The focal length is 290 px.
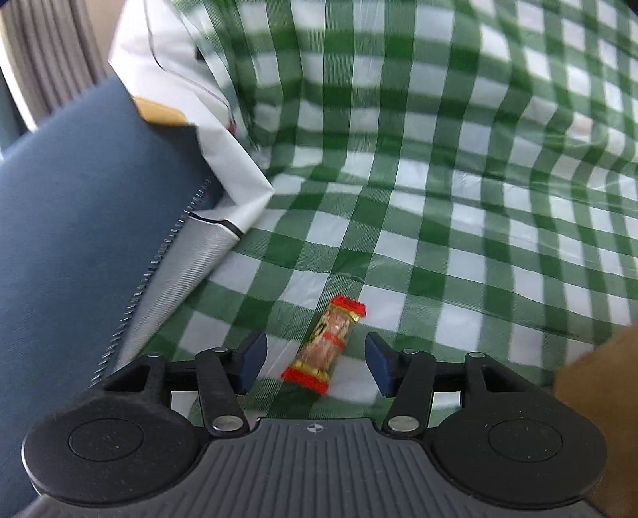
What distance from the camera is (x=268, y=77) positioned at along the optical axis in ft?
0.808

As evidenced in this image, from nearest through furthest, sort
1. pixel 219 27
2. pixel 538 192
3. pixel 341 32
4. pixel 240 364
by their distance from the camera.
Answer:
pixel 240 364, pixel 219 27, pixel 341 32, pixel 538 192

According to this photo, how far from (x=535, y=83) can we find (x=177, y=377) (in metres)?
0.344

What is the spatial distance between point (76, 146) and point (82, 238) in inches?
2.22

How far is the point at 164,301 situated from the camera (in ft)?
0.583

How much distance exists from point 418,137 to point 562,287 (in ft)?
0.645

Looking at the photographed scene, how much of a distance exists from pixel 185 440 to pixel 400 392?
0.173ft

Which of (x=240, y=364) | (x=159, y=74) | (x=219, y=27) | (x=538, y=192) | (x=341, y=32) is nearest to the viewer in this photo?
(x=240, y=364)

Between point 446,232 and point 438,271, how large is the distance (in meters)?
0.040

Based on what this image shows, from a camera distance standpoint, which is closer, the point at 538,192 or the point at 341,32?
the point at 341,32

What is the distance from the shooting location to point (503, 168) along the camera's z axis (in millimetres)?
252

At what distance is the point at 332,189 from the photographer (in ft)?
0.803

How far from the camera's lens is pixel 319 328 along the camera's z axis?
0.169 metres

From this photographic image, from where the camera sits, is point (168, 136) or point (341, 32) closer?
point (168, 136)

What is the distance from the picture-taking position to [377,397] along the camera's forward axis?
155 millimetres

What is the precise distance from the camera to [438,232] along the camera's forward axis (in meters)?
0.216

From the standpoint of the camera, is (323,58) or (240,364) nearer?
(240,364)

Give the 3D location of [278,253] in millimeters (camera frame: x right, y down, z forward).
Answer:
(-27, -10, 216)

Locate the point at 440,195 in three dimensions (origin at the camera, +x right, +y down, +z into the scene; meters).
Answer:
(0.109, -0.062, 0.240)

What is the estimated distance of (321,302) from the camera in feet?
0.628

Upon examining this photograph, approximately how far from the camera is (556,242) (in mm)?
201

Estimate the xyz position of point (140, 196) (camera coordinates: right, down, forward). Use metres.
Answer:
(-0.119, -0.048, 0.176)

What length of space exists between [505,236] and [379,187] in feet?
0.381
